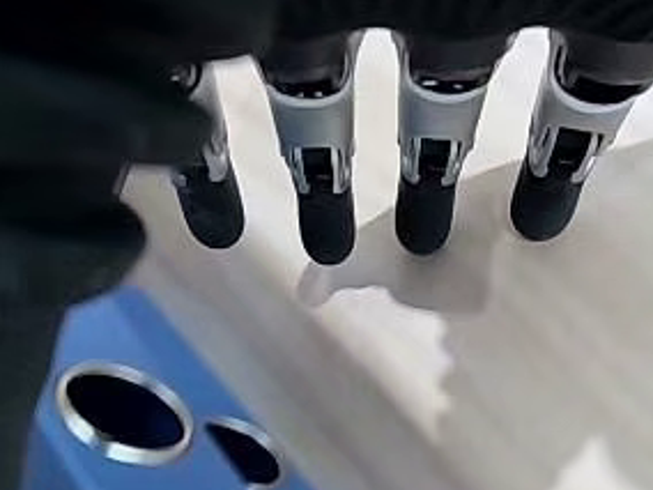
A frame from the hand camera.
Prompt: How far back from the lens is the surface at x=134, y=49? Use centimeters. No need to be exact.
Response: 5 centimeters.

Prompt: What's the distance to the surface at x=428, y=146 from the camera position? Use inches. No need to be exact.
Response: The surface at x=428, y=146 sits about 6 inches away.

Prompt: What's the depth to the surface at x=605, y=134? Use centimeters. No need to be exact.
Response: 15 centimeters, roughly.

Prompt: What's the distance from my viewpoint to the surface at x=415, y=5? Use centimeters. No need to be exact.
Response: Somewhere near 9 centimeters.

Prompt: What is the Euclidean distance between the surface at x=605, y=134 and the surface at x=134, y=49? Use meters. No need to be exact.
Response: Roughly 0.12 meters in a straight line.

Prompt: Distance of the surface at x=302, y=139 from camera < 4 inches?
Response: No.

